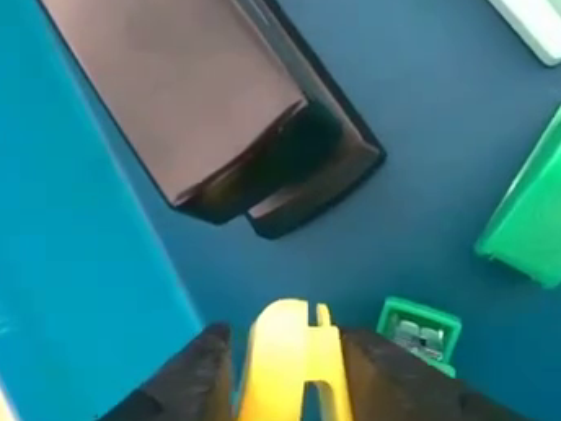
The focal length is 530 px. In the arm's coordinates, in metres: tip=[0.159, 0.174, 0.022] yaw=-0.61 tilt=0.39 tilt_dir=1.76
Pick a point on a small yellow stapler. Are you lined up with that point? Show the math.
Small yellow stapler: at (281, 405)
Spot straight below the gripper: (281, 340)
Gap right in the image ≈ 0.003 m
Gap up in the image ≈ -0.006 m
Image right, in the arm's axes = (cos(yaw), sin(yaw)) = (cos(-0.61), sin(-0.61)) = (0.820, -0.573)
Image up, in the arm's axes = (-sin(yaw), cos(yaw)) = (0.573, 0.820)
Move = gap right × image right + gap up × image up = 0.003 × (0.820, -0.573) + (-0.006) × (0.573, 0.820) = (-0.001, -0.007) m
New position = tip + move = (0.159, 0.174) + (-0.001, -0.007) = (0.158, 0.167) m
Distance to move = √((-0.001)² + (-0.007)²) = 0.007 m
Lined up (within 0.02 m)? 0.007 < 0.02, so yes
